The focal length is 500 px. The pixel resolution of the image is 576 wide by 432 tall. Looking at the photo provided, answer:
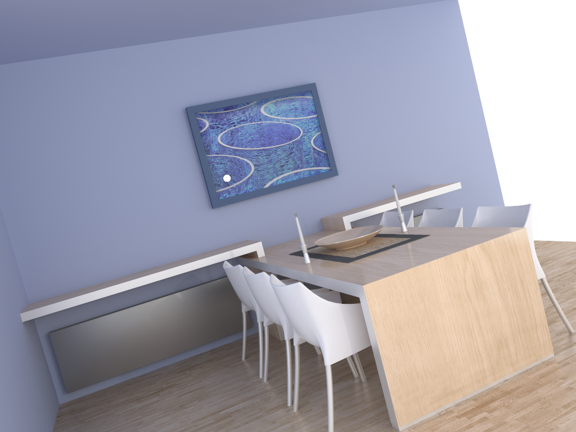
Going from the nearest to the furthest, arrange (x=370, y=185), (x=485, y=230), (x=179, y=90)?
(x=485, y=230), (x=179, y=90), (x=370, y=185)

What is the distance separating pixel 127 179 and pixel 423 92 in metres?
3.10

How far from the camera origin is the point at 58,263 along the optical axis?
3991 millimetres

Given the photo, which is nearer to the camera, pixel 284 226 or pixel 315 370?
pixel 315 370

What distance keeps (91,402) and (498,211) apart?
10.7 ft

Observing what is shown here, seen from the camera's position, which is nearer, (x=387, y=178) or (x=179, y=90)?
(x=179, y=90)

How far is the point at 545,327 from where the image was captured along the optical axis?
266cm

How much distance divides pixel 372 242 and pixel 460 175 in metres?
2.40

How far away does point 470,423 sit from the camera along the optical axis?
7.41 ft

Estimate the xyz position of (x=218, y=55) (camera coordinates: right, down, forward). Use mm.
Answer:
(-622, -1434, 4469)

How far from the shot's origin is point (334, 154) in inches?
191

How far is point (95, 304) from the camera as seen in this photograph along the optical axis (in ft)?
13.4

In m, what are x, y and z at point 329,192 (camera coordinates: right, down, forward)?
(0.40, -0.23, 4.81)

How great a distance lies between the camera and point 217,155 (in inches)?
172

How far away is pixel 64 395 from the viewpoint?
399 cm

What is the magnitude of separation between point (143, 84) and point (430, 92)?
9.50 ft

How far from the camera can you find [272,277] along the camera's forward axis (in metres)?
2.75

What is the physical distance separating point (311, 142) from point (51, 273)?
8.21 feet

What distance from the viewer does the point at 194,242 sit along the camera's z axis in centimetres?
436

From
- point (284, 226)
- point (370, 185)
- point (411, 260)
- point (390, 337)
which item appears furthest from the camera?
point (370, 185)

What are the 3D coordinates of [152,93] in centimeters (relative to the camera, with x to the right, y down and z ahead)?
(-116, -105, 427)

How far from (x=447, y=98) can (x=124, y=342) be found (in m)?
3.99
